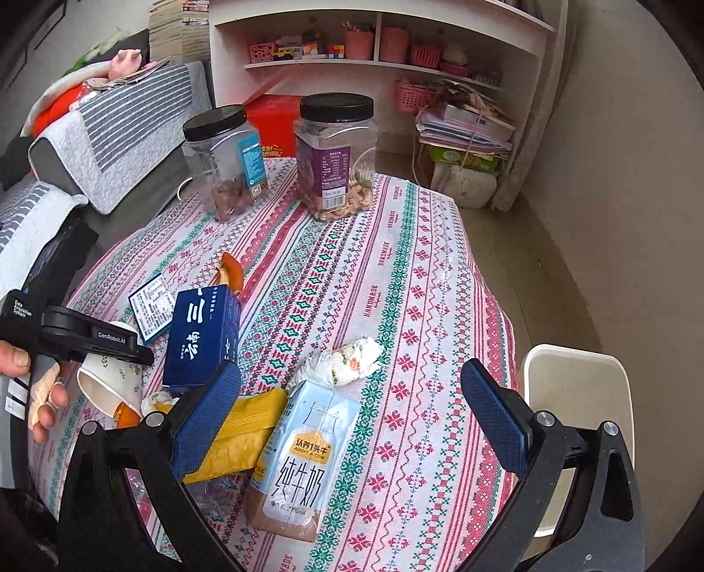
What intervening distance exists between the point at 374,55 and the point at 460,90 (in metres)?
0.327

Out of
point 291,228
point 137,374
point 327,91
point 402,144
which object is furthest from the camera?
point 402,144

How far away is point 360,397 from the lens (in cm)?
22.4

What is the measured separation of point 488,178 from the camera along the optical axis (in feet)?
2.553

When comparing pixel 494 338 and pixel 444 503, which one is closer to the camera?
pixel 444 503

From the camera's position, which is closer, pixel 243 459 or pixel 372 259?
pixel 243 459

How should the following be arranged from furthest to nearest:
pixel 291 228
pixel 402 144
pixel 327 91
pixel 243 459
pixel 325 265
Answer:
pixel 402 144, pixel 327 91, pixel 291 228, pixel 325 265, pixel 243 459

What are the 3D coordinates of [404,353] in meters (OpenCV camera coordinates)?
(0.049, 0.064, 0.251)

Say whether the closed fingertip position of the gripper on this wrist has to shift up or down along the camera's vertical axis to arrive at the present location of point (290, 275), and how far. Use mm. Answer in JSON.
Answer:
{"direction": "up", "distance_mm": 50}

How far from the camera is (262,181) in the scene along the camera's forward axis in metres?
0.373

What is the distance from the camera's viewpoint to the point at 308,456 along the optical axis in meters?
0.158

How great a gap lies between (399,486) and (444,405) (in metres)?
0.085

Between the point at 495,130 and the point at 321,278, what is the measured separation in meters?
0.787

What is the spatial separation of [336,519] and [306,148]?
39.0cm

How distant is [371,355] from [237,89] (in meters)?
0.993

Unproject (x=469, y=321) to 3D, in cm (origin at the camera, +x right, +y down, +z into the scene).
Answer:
(13.1, 3.8, 28.1)

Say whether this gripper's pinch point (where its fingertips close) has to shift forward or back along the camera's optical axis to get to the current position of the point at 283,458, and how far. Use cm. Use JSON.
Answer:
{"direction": "forward", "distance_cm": 2.1}

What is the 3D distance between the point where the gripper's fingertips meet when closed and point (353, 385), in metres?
0.115

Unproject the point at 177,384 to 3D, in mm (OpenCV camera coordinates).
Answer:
(-143, 80, 178)

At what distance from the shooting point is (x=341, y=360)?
217 mm

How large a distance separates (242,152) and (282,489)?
37.7 cm

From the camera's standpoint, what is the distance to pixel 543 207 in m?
0.724

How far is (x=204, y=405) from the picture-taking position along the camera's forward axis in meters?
0.074

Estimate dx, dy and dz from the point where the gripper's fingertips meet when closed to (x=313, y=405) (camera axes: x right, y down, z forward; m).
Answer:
(-0.029, 0.047, 0.049)

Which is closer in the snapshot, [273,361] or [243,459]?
[243,459]

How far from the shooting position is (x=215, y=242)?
0.340 m

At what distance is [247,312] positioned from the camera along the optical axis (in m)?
0.276
